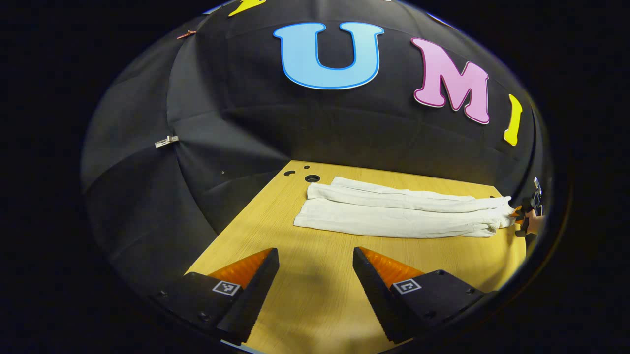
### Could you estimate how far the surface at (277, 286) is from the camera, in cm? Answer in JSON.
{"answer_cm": 21.5}

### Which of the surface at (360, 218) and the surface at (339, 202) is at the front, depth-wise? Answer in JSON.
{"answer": "surface at (360, 218)"}

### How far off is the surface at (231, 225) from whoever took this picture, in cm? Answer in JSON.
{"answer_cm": 35.3}

